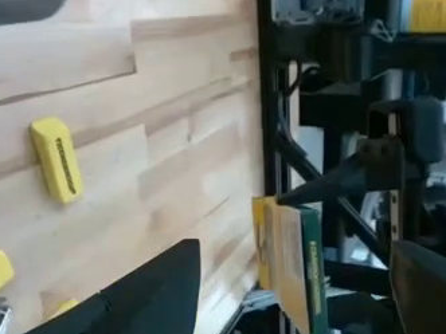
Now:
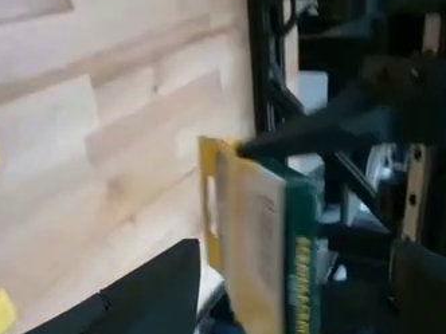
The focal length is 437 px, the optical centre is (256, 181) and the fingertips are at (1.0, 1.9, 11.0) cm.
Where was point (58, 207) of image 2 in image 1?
[116, 232]
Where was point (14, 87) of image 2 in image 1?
[92, 133]
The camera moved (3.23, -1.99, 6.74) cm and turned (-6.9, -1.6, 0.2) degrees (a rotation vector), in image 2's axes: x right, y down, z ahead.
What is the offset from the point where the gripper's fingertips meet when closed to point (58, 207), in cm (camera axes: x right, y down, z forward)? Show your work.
Same point in image 1: (116, 232)
Lens distortion: small
Without the rotation = (116, 232) rotated by (6.9, 1.6, -0.2) degrees = (130, 179)
Parallax in x = 130 - 58 = 72 px
Pixels from centre = 130 - 256 = -126 px
Depth = (focal length * move right - pixels from centre * move ahead) / parallax = (437 * 3.23 - (-126) * 6.74) / 72 = (1411.51 - (-849.24)) / 72 = 2260.75 / 72 = 31.4 cm
Right of the camera = (x - centre x) * depth / focal length = (58 - 256) * 31.4 / 437 = -14.2 cm
Down from the camera = (y - centre y) * depth / focal length = (207 - 181) * 31.4 / 437 = 1.9 cm
From the fingertips = (right, down, depth) - fingertips = (-14.2, 1.9, 31.4) - (1.0, 1.9, 11.0) = (-15.2, 0.0, 20.4) cm
Would the fingertips close on that exact spot? no
